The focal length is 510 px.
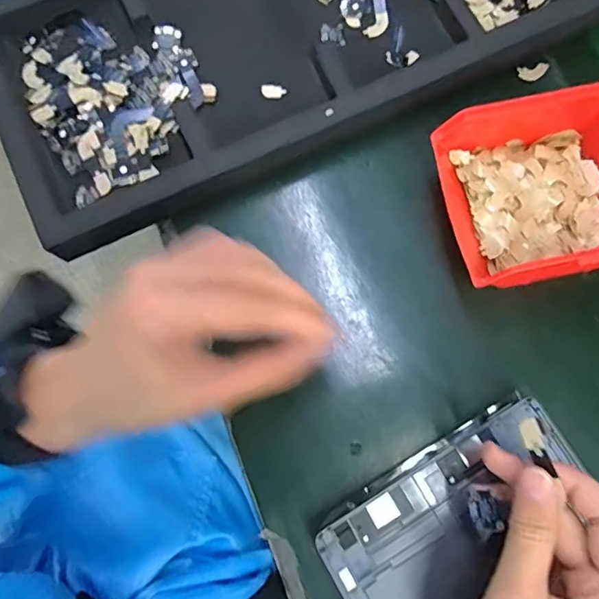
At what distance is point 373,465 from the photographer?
1.132ft

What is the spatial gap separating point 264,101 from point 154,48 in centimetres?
10.0

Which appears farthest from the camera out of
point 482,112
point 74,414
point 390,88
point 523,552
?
point 390,88

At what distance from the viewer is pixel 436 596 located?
30.5 cm

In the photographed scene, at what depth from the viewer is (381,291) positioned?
0.377 meters

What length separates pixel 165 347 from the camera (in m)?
0.236

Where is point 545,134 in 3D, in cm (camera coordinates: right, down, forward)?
(18.9, -12.7, 37.4)

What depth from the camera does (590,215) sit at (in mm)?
362

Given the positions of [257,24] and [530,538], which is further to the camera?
[257,24]

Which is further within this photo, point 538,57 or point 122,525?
point 122,525

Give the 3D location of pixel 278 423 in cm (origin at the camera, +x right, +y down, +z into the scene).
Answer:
(-1.3, 8.5, 35.4)

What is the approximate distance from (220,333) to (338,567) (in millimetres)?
176

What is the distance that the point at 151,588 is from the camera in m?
0.400

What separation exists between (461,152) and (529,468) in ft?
0.764

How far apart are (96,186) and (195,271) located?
0.188 meters

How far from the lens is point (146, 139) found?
395 mm

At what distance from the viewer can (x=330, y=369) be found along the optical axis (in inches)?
14.28

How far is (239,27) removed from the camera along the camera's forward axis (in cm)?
42.2

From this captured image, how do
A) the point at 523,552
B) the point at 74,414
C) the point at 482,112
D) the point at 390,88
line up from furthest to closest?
the point at 390,88 > the point at 482,112 > the point at 74,414 > the point at 523,552

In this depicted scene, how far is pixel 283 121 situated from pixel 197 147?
0.066 m

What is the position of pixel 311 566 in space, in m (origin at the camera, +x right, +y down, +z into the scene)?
(0.008, 0.172, 0.333)

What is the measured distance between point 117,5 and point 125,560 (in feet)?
1.468
